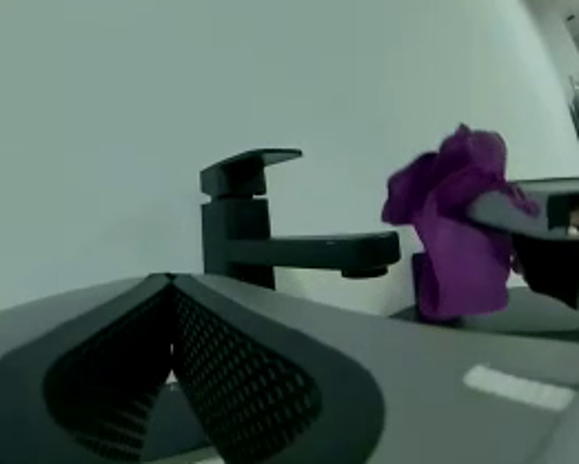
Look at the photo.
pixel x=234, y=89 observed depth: 33.6 centimetres
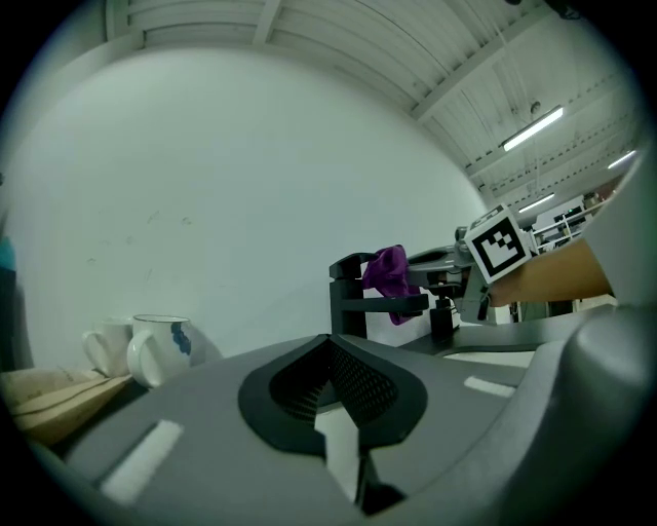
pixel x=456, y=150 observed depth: 154.0 centimetres
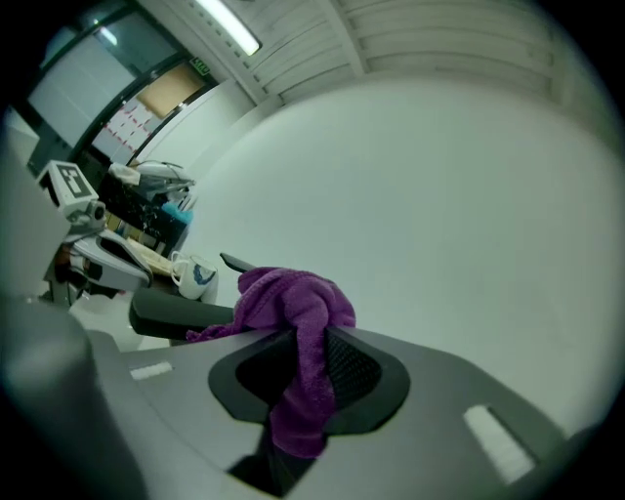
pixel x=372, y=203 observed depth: 22.6 centimetres
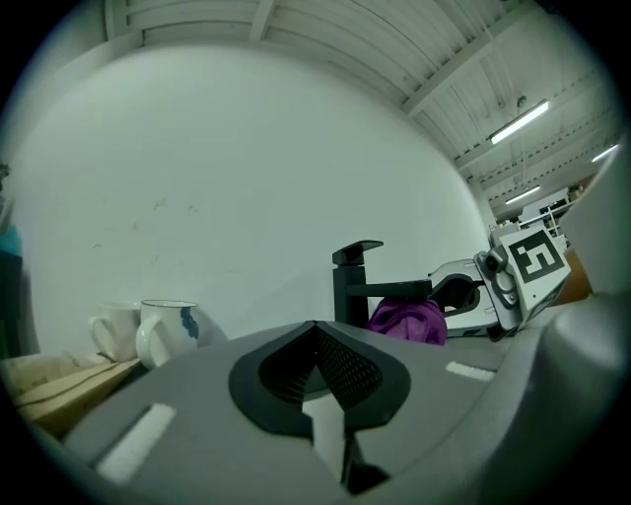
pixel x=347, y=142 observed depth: 43.7 centimetres
